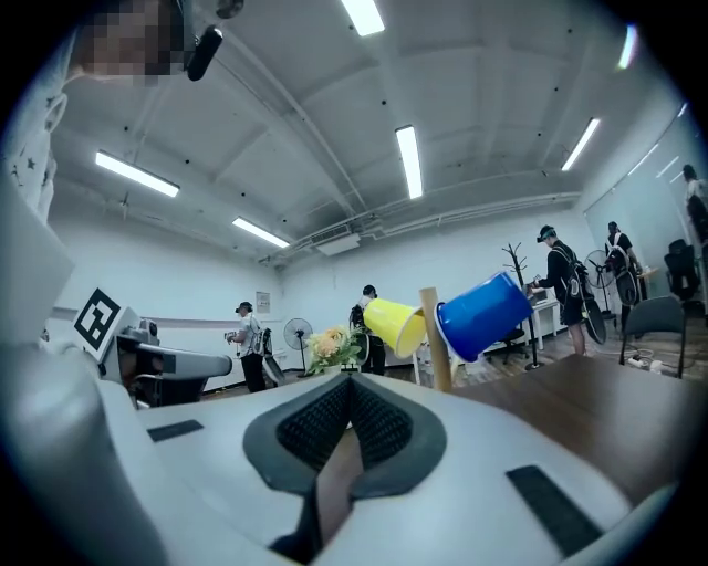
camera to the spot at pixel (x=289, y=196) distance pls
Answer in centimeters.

That's 257.8 cm.

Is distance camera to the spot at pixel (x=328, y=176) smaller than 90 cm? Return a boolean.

false

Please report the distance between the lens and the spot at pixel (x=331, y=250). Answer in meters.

It's roughly 3.601 m from the lens.

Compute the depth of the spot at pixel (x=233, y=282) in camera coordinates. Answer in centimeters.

318.7 cm or so.

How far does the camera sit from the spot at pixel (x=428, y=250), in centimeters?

I'd estimate 313.9 cm.

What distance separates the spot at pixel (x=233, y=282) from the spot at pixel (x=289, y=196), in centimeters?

Around 217.1 cm.

